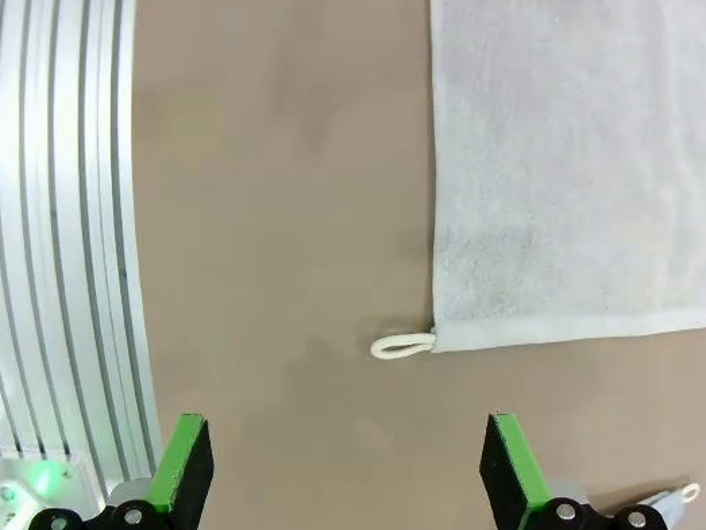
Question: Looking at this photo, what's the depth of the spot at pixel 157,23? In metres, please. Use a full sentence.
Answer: The spot at pixel 157,23 sits 0.227 m from the camera.

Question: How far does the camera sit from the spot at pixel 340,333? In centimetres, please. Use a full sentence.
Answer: Relative to the camera, the spot at pixel 340,333 sits at a depth of 27.3 cm.

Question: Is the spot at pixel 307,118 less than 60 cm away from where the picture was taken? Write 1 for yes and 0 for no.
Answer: 1

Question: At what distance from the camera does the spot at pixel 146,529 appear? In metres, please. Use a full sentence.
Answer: From the lens, the spot at pixel 146,529 is about 0.081 m away.

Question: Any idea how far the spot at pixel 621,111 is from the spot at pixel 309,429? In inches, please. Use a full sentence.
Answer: The direct distance between the spot at pixel 621,111 and the spot at pixel 309,429 works out to 11.1 in.

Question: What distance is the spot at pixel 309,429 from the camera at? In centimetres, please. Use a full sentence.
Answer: From the lens, the spot at pixel 309,429 is about 28.2 cm away.

